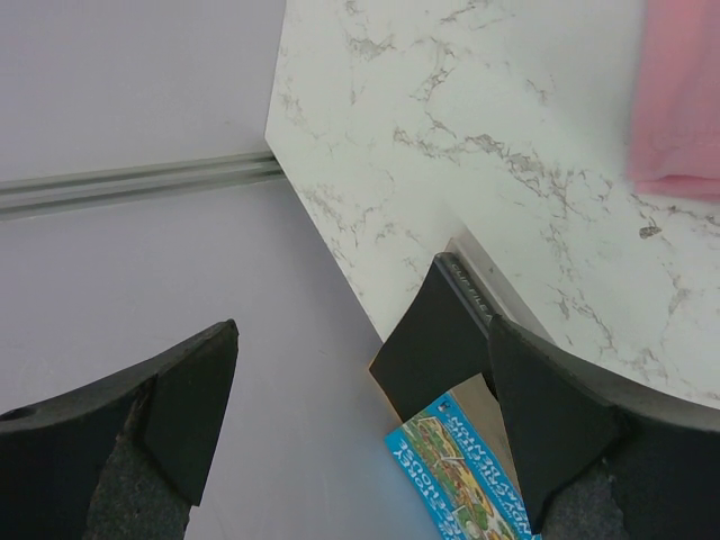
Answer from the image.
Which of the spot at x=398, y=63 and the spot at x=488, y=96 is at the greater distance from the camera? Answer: I think the spot at x=398, y=63.
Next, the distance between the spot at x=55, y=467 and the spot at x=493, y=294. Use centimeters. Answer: I'd say 28.0 cm.
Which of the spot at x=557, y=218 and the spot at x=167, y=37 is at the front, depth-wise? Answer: The spot at x=557, y=218 is closest.
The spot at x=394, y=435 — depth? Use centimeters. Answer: Somewhere near 45.0 cm.
